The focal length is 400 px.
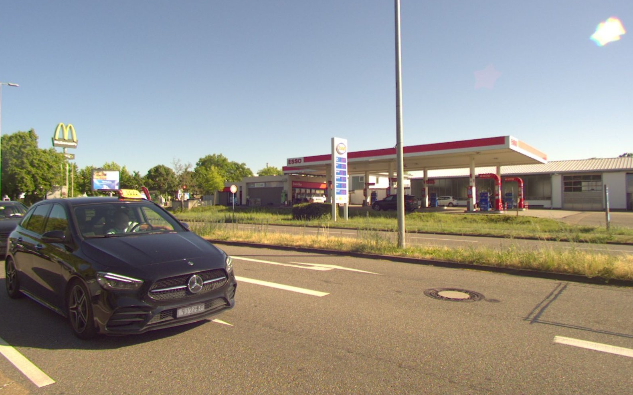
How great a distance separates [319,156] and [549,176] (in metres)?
29.0

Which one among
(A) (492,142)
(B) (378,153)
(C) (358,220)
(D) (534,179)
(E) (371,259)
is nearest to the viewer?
(E) (371,259)

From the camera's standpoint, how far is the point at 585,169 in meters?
48.9

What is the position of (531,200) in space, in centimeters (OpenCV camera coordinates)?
(2683, 34, 5190)

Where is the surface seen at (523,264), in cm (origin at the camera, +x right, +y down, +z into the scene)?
(394, 125, 794)

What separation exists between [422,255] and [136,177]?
221 ft

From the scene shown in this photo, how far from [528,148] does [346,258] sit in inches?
1292

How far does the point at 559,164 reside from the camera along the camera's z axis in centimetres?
5606

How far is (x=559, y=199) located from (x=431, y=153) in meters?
24.5

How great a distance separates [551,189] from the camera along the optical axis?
165 feet

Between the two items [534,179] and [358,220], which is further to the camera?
[534,179]

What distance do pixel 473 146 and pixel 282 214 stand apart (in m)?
18.8

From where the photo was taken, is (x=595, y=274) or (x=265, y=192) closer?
(x=595, y=274)

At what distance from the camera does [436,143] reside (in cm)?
3514

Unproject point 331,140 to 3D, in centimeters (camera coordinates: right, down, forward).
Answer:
(115, -436, 3134)

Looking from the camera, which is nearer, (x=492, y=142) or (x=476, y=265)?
(x=476, y=265)

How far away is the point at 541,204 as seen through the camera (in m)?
51.2

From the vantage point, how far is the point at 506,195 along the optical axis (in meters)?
43.1

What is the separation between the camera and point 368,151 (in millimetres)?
39204

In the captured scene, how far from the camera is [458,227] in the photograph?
83.0 ft

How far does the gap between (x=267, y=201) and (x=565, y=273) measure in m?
51.3

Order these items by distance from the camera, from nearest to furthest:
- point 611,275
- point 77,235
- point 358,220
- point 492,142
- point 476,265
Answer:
point 77,235, point 611,275, point 476,265, point 358,220, point 492,142

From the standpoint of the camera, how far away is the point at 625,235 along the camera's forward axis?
64.9ft
